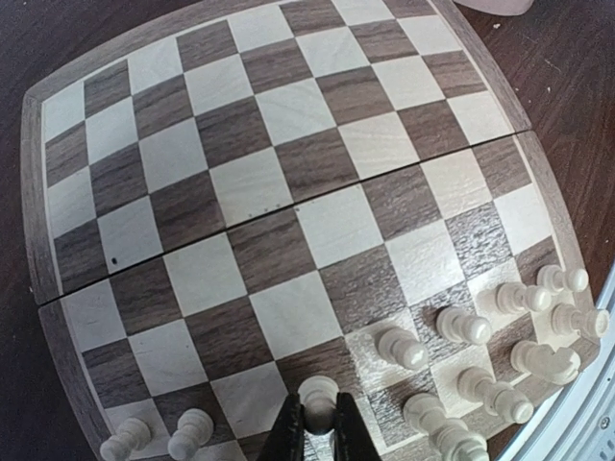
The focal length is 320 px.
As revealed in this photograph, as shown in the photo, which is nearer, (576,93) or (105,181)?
(105,181)

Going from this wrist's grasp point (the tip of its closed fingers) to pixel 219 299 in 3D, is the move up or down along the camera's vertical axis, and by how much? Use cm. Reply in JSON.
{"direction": "up", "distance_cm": 2.8}

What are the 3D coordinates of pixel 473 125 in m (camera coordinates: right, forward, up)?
(0.081, 0.146, 0.059)

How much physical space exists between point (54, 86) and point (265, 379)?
0.687 ft

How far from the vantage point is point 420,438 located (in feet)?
0.41

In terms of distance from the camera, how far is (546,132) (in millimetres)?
178

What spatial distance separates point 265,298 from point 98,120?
130 mm

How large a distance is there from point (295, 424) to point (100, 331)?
0.356 feet

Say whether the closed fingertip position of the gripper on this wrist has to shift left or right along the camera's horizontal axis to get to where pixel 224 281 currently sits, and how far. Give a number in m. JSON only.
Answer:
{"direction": "left", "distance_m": 0.039}

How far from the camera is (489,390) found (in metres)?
0.11

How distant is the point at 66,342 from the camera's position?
12.2 cm

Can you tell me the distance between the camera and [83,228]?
13.0 centimetres

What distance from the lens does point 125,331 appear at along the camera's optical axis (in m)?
0.13

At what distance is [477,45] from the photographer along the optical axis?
0.15 m

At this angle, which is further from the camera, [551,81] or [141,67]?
[551,81]

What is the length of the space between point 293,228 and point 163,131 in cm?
8.0

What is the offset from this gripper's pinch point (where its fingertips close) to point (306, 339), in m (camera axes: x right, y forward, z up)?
(-0.005, 0.037, 0.012)

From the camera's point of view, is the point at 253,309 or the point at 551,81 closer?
the point at 253,309

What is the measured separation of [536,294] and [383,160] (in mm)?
89

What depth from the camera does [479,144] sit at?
0.476ft

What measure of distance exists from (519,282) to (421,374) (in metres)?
0.06

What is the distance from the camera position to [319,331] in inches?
5.13

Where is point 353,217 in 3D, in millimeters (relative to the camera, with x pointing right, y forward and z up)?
(16, 137, 10)

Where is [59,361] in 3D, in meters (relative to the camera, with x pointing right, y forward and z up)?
(-0.131, 0.121, -0.062)

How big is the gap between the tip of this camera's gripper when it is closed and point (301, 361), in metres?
0.04
